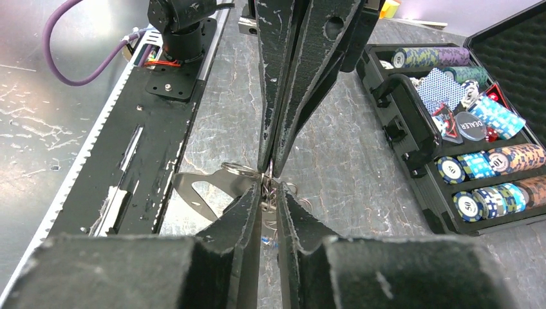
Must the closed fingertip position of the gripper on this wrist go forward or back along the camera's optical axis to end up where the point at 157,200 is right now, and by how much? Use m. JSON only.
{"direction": "forward", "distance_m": 0.208}

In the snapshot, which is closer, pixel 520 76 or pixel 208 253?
pixel 208 253

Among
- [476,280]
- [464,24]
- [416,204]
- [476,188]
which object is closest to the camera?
[476,280]

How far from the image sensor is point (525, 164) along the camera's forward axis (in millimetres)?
389

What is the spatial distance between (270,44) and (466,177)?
1.238 feet

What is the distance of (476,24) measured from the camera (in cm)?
67.4

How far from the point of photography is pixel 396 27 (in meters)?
0.604

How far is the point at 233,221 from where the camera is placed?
92 mm

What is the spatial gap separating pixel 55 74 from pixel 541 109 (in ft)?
2.319

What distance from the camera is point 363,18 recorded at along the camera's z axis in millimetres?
139

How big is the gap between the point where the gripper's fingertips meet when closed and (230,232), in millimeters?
69

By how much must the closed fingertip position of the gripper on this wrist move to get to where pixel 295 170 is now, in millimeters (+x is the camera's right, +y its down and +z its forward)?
(36, 6, 256)

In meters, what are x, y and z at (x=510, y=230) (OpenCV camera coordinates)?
(0.354, 0.111, 0.409)

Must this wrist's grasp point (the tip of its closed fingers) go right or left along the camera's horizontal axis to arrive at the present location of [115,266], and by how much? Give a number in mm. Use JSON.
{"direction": "left", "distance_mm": 16}

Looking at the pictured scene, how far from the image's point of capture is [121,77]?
17.22 inches

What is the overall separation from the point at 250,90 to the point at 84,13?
1.103 ft

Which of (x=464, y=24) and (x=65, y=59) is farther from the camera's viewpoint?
(x=464, y=24)

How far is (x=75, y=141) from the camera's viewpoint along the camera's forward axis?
376 millimetres

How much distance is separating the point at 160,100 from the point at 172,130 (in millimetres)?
59

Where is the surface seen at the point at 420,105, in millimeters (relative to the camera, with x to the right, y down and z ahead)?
(195, -66, 362)

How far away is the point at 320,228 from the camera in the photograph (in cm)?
8.5

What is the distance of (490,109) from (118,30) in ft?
2.043

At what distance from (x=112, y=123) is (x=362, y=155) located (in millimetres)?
375

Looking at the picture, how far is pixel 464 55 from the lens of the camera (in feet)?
1.589

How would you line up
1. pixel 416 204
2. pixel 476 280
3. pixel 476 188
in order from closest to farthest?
1. pixel 476 280
2. pixel 476 188
3. pixel 416 204

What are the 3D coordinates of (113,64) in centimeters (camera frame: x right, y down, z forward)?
(-25.7, -14.9, 45.0)
